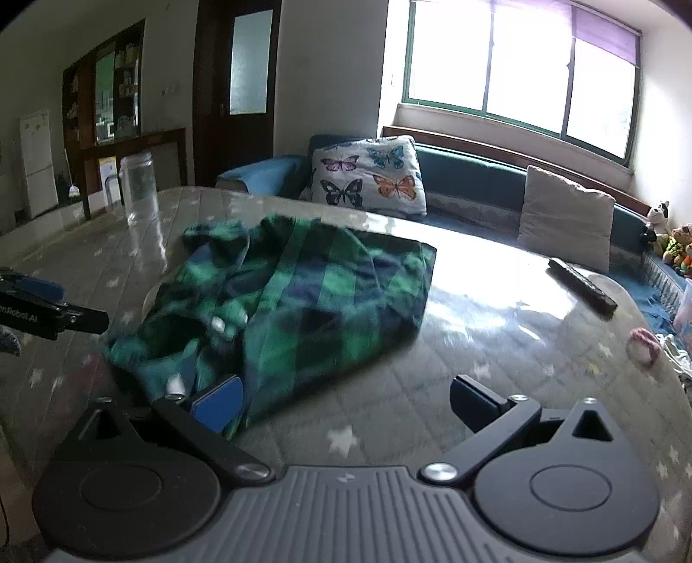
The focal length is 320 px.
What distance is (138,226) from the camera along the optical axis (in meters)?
0.560

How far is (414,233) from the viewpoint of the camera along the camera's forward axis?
0.588 m

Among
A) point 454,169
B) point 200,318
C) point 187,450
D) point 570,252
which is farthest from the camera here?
point 454,169

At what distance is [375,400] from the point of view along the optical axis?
10.25 inches

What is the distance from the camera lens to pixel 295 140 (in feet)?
6.761

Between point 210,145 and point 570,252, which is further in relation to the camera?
point 210,145

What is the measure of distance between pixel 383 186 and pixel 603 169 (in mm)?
1908

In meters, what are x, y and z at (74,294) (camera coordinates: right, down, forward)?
(-0.394, -0.009, 0.346)

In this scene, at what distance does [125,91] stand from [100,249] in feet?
11.442

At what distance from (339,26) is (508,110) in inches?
56.79

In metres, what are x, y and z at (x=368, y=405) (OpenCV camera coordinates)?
(0.019, 0.086, 0.256)

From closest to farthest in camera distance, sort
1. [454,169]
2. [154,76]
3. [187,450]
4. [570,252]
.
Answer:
[187,450] → [570,252] → [454,169] → [154,76]

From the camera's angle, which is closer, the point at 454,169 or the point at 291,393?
the point at 291,393

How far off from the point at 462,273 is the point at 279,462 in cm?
38.0

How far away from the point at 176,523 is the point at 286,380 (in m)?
0.221

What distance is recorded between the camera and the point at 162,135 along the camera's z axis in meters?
2.126

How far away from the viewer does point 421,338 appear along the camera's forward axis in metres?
0.335

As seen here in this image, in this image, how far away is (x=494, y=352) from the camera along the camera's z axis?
322 millimetres

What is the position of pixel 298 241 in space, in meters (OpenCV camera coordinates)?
(-0.062, -0.080, 0.429)

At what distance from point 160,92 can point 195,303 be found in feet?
10.182

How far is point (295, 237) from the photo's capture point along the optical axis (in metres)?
0.425

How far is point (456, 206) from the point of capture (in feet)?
5.747

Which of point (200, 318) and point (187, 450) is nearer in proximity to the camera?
point (187, 450)
